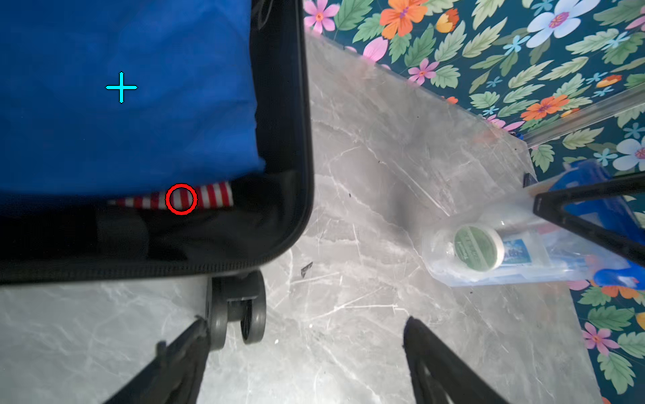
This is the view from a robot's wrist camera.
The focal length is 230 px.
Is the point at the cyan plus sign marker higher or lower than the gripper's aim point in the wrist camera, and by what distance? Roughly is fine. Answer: Up: 9 cm
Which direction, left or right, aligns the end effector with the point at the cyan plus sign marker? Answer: Left
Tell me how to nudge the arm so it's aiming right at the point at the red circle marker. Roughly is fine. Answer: Left: 9 cm and up: 2 cm
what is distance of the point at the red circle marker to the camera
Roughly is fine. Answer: About 16 cm
